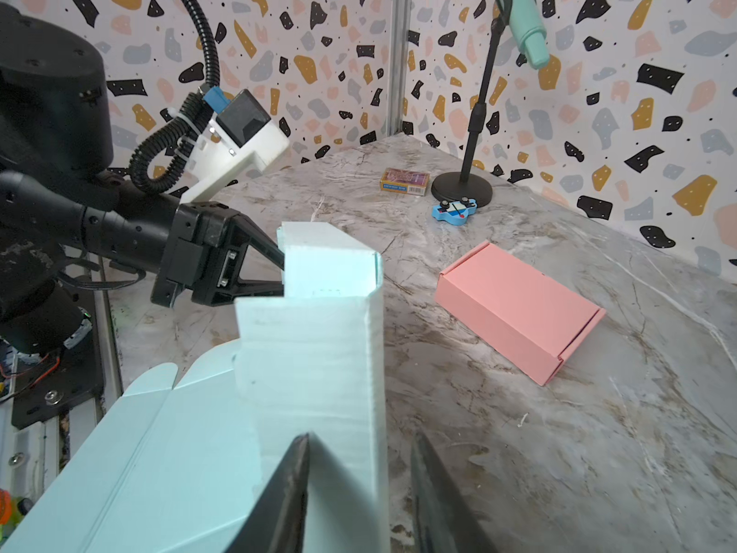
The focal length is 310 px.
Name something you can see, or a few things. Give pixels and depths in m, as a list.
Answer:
- standing wall (316, 364): 0.086 m

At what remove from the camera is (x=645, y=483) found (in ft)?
0.883

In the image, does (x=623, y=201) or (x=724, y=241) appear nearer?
(x=724, y=241)

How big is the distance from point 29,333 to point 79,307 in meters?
0.060

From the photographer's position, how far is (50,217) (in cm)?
19.1

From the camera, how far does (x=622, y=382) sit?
0.335 metres

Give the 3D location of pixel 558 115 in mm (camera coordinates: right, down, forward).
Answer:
(344, -273, 570)

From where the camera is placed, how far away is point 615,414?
31.0 centimetres

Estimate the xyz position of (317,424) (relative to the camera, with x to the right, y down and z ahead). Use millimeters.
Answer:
(-15, 40, 89)

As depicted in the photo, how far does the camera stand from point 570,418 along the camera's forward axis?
307mm

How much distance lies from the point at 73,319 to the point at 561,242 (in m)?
0.666

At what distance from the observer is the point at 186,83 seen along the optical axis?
561 mm

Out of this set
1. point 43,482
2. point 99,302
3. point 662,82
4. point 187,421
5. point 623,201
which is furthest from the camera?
point 623,201

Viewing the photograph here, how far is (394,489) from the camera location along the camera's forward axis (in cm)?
26.0

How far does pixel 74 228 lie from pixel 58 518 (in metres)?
0.155

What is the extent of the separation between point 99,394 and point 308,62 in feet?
2.217

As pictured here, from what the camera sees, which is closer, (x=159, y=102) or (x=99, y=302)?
(x=99, y=302)

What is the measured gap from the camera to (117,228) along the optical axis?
0.202 m
